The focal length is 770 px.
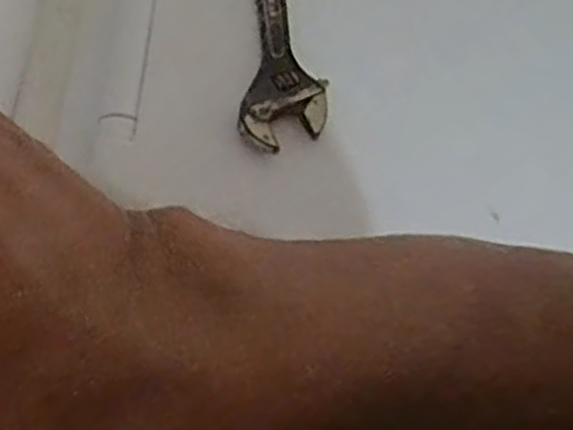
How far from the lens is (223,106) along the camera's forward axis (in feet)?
1.476

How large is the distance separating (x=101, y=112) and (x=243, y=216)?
0.104m

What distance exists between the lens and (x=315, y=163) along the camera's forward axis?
0.443m

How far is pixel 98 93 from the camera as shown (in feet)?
1.501

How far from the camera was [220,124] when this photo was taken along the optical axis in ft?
1.463

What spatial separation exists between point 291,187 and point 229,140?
0.145 feet

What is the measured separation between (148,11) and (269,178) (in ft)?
0.443

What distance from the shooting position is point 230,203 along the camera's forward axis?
1.451 ft

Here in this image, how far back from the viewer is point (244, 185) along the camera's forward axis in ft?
1.453

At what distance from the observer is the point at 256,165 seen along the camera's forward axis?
0.442 meters

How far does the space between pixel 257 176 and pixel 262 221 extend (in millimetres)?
25

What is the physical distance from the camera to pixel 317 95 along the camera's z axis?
444mm

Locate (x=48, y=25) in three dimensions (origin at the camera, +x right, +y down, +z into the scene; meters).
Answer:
(-0.160, -0.129, 0.502)

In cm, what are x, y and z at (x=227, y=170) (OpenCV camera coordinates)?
(-3.5, -2.5, 44.3)

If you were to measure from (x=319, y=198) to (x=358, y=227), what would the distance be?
0.027 meters

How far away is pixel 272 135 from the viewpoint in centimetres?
43.4

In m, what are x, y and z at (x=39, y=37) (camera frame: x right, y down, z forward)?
(-0.166, -0.120, 0.498)
